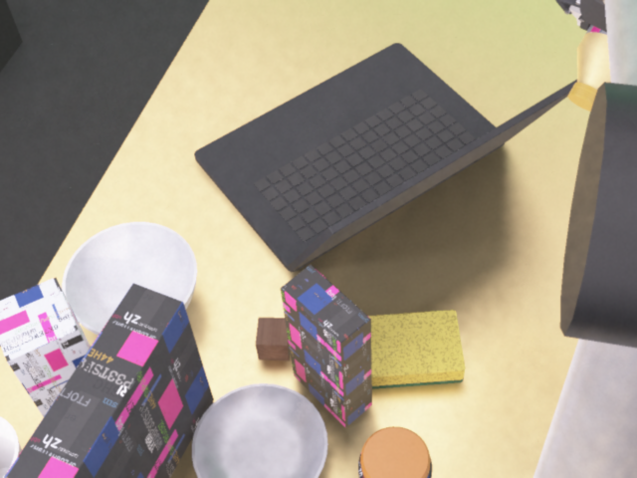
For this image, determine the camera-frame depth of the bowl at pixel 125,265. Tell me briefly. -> I'd estimate 111.7 centimetres.
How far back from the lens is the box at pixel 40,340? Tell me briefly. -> About 85.4 centimetres.
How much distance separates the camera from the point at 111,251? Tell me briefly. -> Around 110.8 centimetres.
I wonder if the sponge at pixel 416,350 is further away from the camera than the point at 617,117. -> Yes
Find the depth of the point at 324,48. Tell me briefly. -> Approximately 133.3 centimetres.
